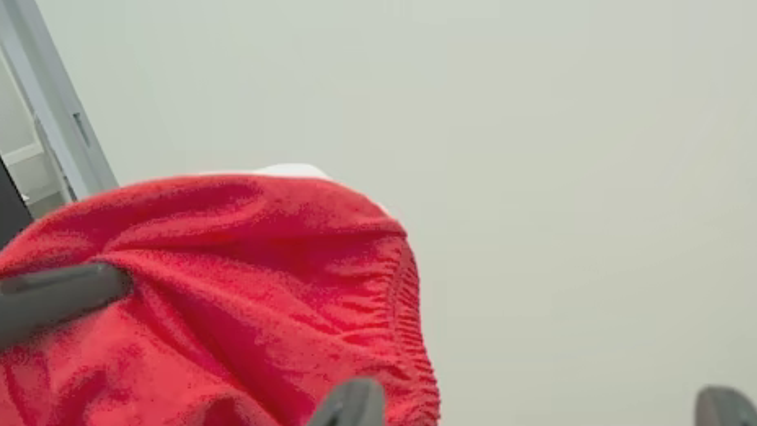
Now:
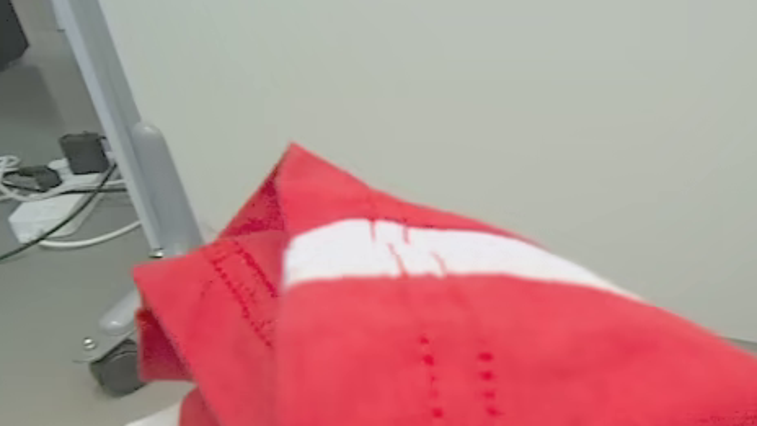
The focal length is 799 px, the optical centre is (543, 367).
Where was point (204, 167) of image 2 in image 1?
hidden
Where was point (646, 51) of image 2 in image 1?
[632, 186]
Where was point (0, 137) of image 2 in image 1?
hidden
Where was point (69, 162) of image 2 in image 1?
hidden
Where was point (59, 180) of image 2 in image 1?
hidden
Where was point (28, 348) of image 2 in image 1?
out of view
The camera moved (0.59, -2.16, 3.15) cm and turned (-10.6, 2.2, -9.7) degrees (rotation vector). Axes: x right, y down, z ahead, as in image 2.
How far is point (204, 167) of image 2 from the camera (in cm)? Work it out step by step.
Same point in image 1: hidden, so can't triangulate
Depth ≈ 89.9 cm
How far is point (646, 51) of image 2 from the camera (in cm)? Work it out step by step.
Same point in image 1: (632, 186)
Lens distortion: small
With the camera's turn undone = (632, 186) rotated by (10.6, -2.2, 9.7) degrees = (649, 40)
Disparity in y = 40 − 51 = -11 px
Pixels from centre = 40 − 367 = -327 px
Depth = (focal length × move down − pixels from centre × move ahead) / disparity = (799 × (-2.16) − (-327) × 3.15) / (-11) = (-1725.84 − (-1030.05)) / (-11) = -695.79 / (-11) = 63.3 cm
